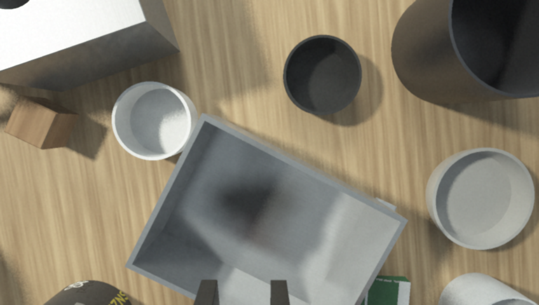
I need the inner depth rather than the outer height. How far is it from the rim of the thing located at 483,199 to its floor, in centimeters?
1.5 centimetres
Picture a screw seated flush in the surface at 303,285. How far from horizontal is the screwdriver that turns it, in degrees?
90°
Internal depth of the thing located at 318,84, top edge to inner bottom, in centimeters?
1.8 centimetres
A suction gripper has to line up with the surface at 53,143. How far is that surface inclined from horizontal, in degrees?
90°
